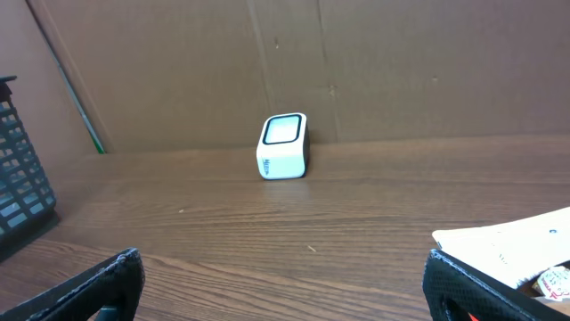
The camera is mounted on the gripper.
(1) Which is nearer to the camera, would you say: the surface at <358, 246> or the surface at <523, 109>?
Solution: The surface at <358, 246>.
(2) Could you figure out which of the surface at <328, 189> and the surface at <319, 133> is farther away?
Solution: The surface at <319, 133>.
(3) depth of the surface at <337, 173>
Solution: 521mm.
